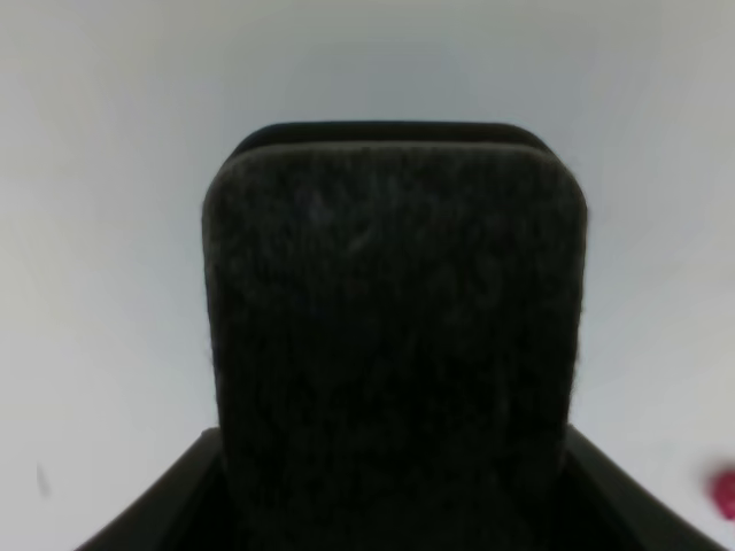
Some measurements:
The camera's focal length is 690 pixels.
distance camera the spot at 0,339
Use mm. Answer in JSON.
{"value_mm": 191}

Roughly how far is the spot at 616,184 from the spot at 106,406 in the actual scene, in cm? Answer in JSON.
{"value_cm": 15.0}

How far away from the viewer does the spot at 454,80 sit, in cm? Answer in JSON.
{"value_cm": 15.3}

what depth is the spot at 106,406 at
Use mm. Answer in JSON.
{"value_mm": 201}

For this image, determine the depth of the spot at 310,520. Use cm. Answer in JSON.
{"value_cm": 8.2}

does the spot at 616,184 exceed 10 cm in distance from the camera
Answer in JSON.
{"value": true}

